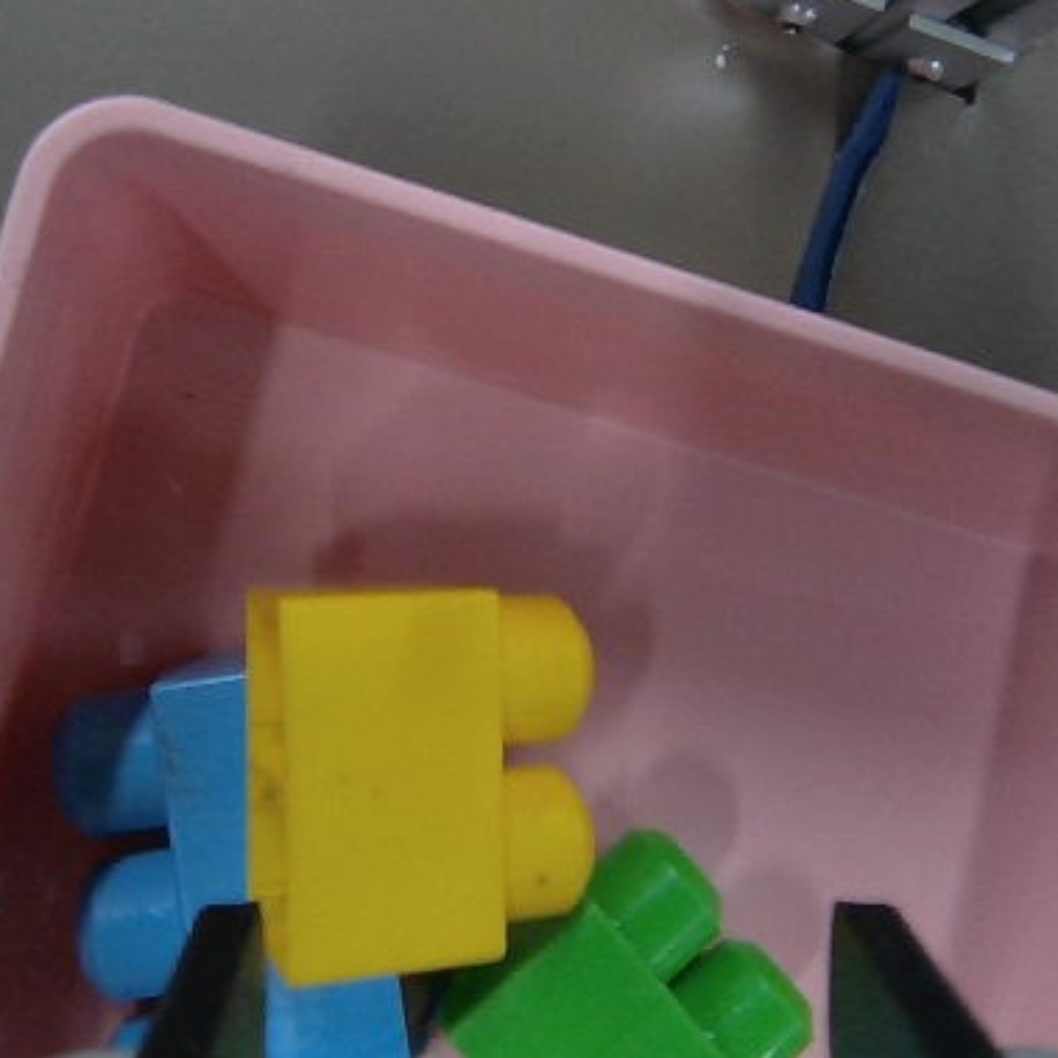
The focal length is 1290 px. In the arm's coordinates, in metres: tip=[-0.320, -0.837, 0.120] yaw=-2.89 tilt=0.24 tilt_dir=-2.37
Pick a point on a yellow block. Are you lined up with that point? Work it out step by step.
Yellow block: pixel (403, 844)
Where the gripper would land: (465, 828)
Error right in the picture ≈ -0.012 m
Error up in the picture ≈ -0.001 m
Picture right, in the arm's axes = (cos(yaw), sin(yaw)) = (cos(-2.89), sin(-2.89)) = (-0.969, -0.249)
Picture up, in the arm's axes = (-sin(yaw), cos(yaw)) = (0.249, -0.969)
Move = error right × picture right + error up × picture up = -0.012 × (-0.969, -0.249) + (-0.001) × (0.249, -0.969) = (0.011, 0.004) m
Target = tip + move = (-0.320, -0.837) + (0.011, 0.004) = (-0.309, -0.833) m
Distance to move = √(0.011² + 0.004²) = 0.012 m
Lined up (within 0.02 m)? 0.012 < 0.02, so yes
